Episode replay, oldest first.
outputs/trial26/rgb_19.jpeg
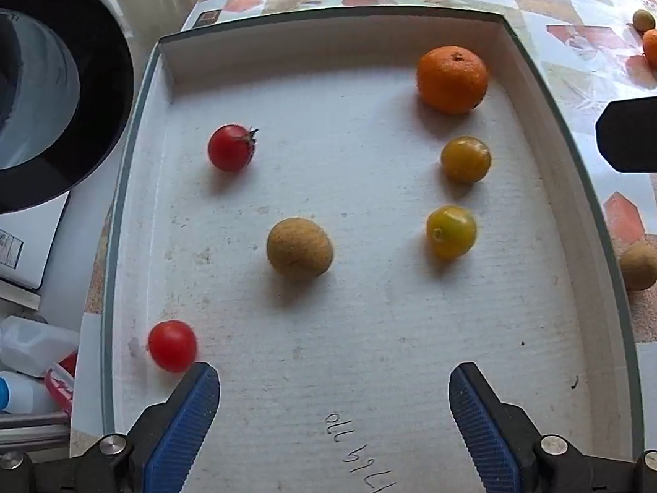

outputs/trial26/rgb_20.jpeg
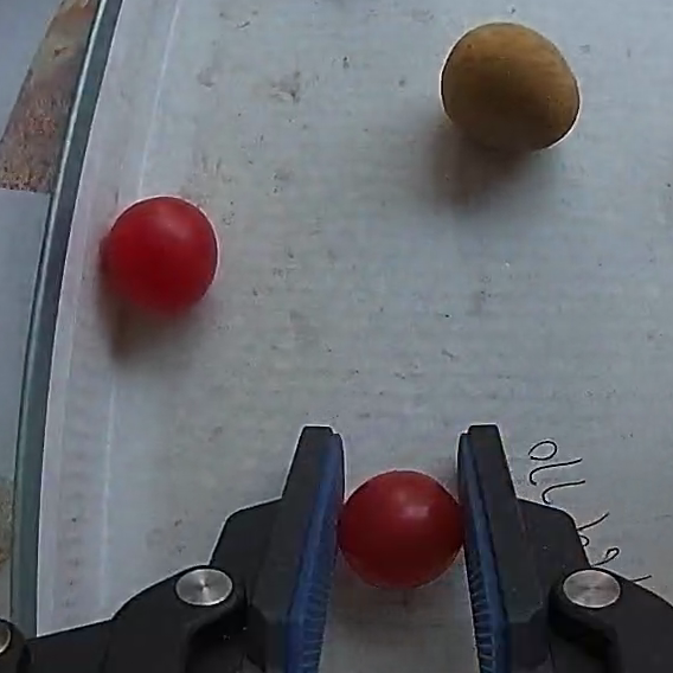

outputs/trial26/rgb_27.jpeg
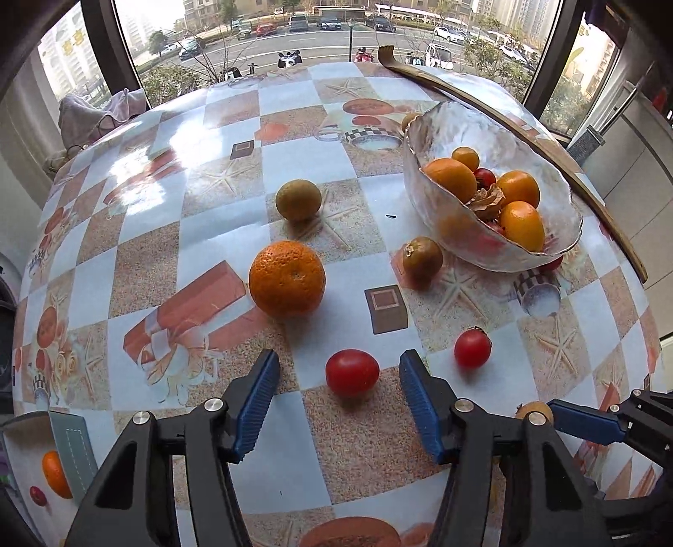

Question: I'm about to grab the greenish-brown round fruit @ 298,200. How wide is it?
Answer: That'd be about 1.1 inches.

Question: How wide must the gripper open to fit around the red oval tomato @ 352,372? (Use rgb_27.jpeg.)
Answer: That'd be about 0.9 inches.

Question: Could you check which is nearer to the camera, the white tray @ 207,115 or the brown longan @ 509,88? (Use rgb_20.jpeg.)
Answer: The brown longan is closer.

